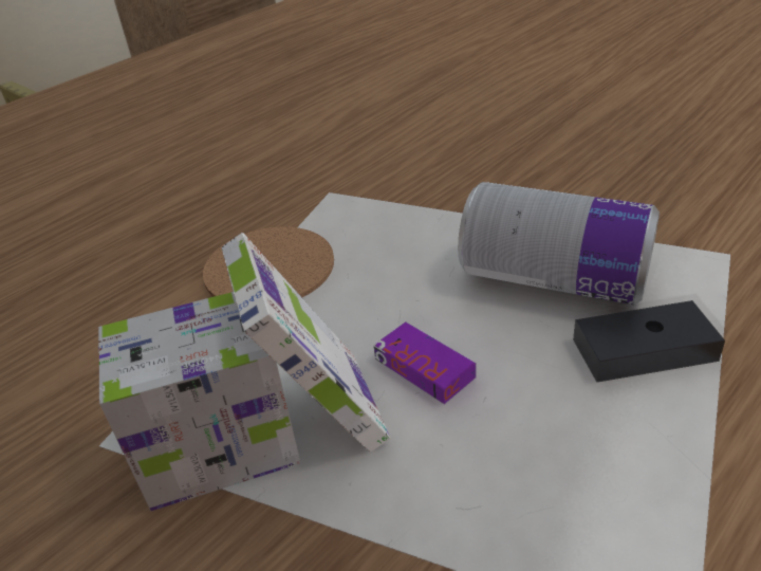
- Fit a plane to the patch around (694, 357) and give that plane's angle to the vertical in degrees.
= 0
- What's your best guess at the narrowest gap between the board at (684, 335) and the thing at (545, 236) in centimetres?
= 0.7
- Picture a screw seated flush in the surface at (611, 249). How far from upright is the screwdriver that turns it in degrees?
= 54
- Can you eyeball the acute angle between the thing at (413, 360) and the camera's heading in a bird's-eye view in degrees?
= 41
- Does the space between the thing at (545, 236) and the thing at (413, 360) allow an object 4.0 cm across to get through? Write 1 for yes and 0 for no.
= 1
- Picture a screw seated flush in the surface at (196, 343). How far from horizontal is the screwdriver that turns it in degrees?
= 90
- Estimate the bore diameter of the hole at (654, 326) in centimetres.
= 1.1
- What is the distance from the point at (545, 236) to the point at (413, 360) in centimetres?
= 11.7
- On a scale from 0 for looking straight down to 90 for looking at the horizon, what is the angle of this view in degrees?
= 52
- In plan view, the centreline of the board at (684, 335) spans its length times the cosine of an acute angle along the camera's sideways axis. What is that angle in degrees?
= 9
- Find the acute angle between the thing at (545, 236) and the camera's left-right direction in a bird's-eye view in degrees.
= 24
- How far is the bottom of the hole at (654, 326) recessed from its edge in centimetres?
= 0.4
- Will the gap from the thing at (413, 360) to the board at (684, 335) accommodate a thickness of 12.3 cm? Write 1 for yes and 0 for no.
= 0
